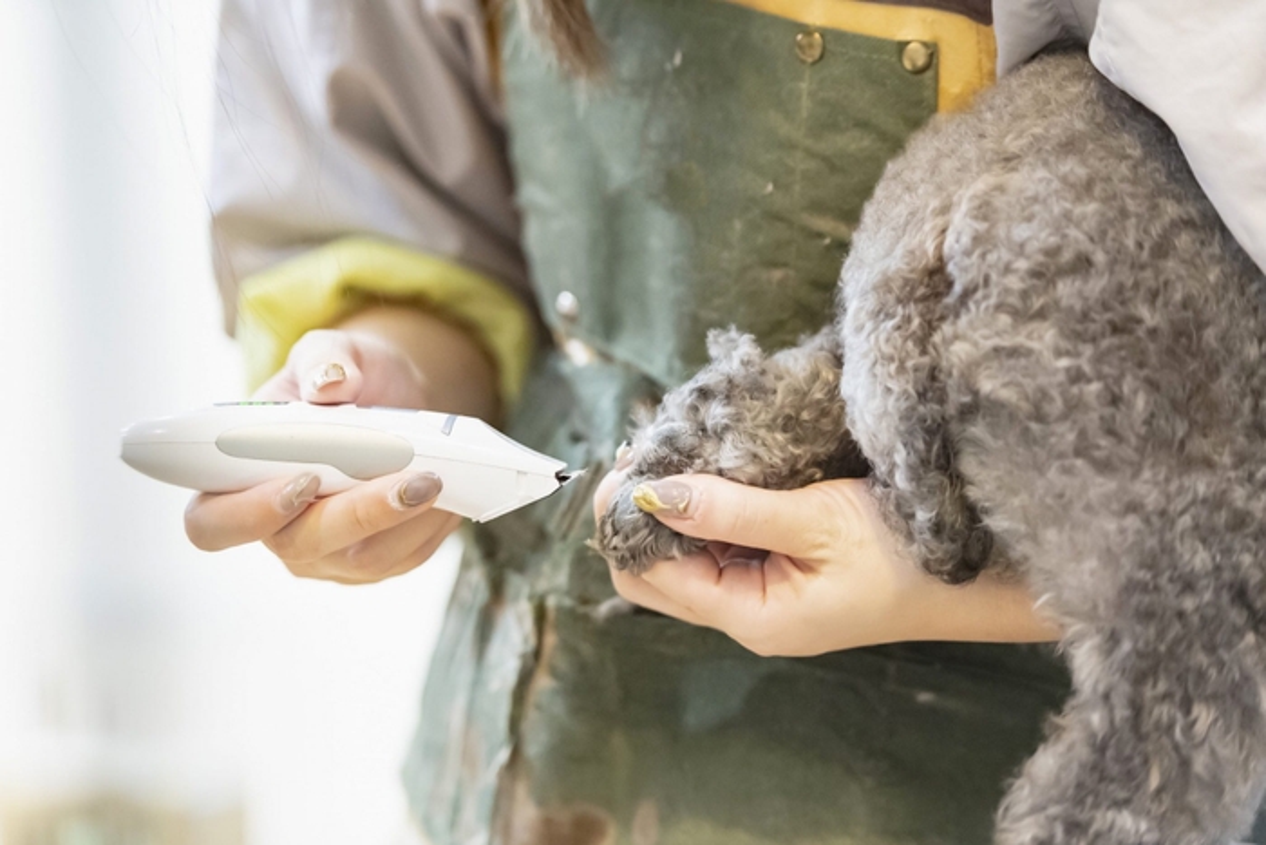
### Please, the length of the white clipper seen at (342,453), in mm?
150 mm

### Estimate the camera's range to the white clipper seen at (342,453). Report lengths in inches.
18.5 in

